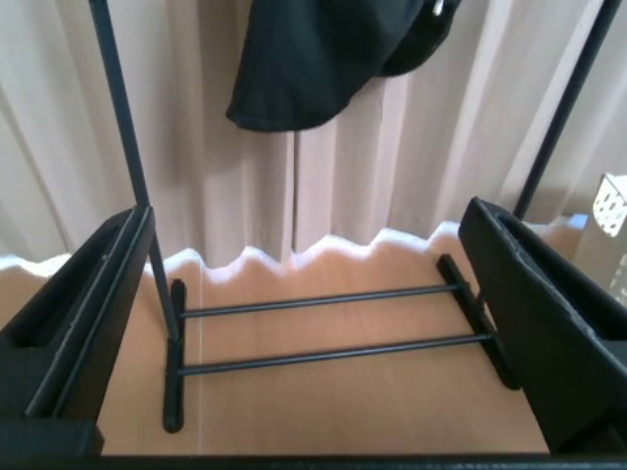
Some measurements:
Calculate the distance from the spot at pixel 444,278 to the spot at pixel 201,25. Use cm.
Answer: approximately 90.7 cm
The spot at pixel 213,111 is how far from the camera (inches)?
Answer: approximately 38.1 in
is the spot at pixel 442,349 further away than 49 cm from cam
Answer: yes
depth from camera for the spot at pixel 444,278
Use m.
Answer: approximately 1.248 m
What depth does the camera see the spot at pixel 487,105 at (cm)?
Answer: approximately 106.2 cm
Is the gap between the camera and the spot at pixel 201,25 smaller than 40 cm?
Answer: no
